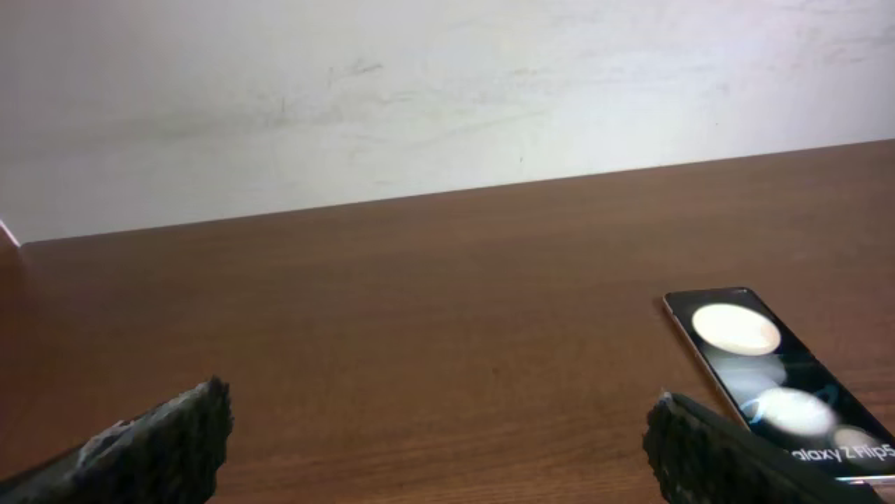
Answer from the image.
In the left-right direction, the phone is displaced from the claw by 8 inches right.
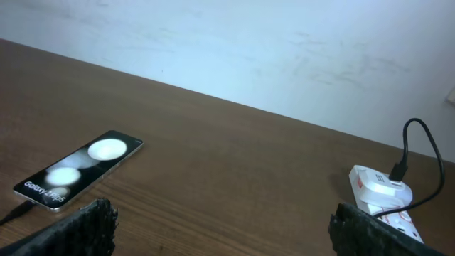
In the left-right direction, the white adapter near [382, 195] is displaced from the claw by 9 inches right.
